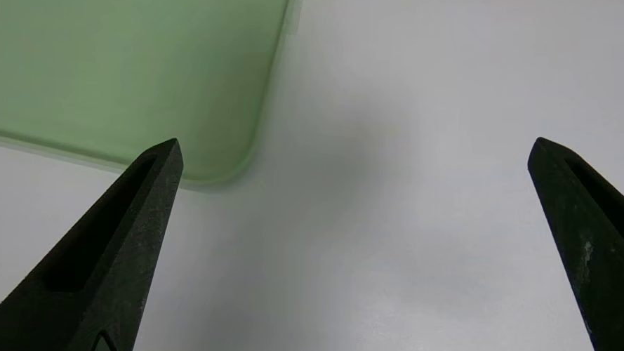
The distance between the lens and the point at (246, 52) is 293 millimetres.
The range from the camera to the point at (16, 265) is 282 millimetres.
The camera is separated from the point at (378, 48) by 291 millimetres.
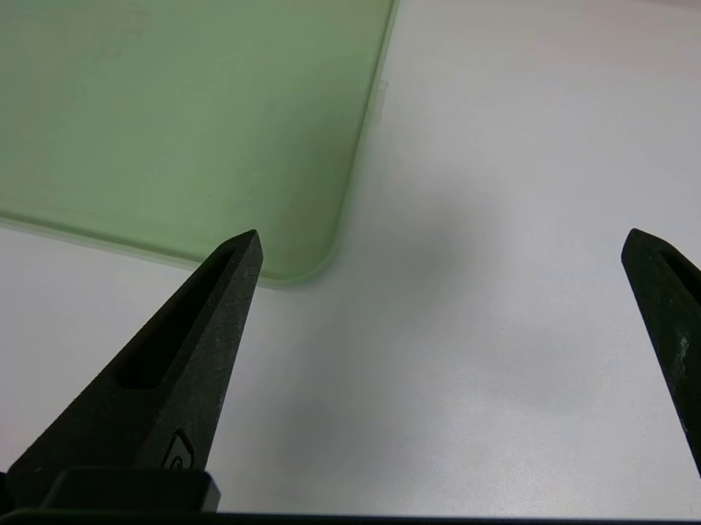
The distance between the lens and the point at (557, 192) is 274 millimetres.
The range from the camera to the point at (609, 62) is 281 millimetres.
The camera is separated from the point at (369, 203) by 289 millimetres.
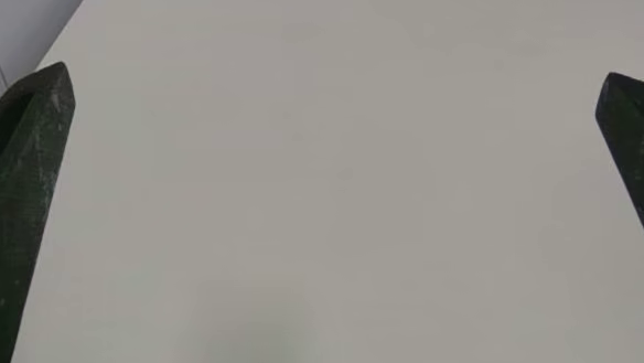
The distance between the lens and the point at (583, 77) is 379 millimetres.
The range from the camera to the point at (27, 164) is 99 millimetres.
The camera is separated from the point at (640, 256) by 305 millimetres.
